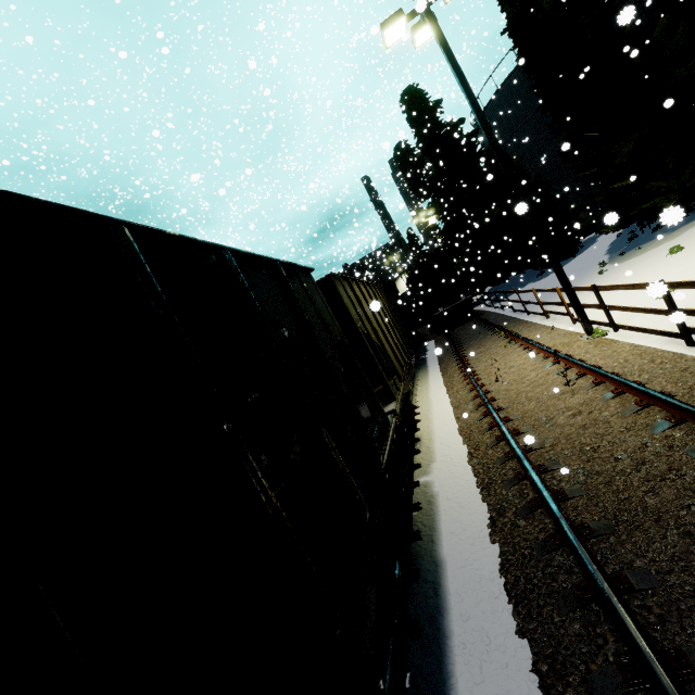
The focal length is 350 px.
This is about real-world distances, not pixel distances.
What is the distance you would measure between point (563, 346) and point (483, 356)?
11.5 ft

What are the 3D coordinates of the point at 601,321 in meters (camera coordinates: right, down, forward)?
(7.06, -0.71, 9.68)

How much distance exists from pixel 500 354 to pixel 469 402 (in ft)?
12.2

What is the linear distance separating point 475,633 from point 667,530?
2089 millimetres

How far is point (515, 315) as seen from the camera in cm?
1822

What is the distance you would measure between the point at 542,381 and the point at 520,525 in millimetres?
4633

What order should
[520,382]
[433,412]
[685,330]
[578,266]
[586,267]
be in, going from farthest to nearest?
[578,266] > [586,267] > [433,412] > [520,382] > [685,330]

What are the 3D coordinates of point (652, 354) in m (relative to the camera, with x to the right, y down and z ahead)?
(5.99, 0.14, 6.83)

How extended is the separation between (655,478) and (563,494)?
964 mm

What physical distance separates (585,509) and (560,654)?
5.46 feet

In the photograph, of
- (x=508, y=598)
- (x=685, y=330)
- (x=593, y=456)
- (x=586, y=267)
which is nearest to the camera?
(x=508, y=598)

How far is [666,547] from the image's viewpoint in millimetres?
3176

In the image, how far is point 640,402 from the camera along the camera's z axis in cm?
530

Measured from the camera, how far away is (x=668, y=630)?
8.52 feet

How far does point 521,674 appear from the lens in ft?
9.45

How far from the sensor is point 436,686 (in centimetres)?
302

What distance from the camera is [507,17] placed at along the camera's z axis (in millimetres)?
13945

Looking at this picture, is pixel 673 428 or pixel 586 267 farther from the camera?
pixel 586 267

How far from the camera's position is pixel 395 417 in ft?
22.1

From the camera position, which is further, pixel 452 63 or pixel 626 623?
pixel 452 63

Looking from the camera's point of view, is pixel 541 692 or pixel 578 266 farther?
pixel 578 266

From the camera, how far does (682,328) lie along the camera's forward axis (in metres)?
6.46

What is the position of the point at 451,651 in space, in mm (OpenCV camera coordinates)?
(973, 2849, 3262)
